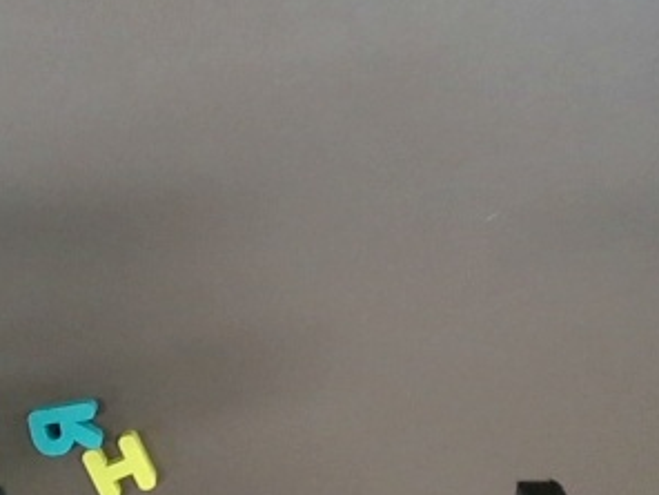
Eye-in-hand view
**Question:** Estimate depth: the point at [608, 246].
**Answer:** ~44.6 centimeters

**Question:** please estimate depth for the point at [375, 484]
**Answer:** ~46.7 centimeters

**Question:** Looking at this photo, what's the depth of the point at [201, 63]?
**Answer:** ~41.7 centimeters

**Question:** Depth estimate for the point at [524, 429], please.
**Answer:** ~46.4 centimeters

**Question:** Range to the point at [555, 101]?
**Answer:** ~42.9 centimeters

**Question:** How far apart are the point at [555, 101] and the point at [524, 429] in real space, point to point?
**Answer:** ~17.3 centimeters

**Question:** Let me know the depth of the point at [566, 464].
**Answer:** ~47.0 centimeters

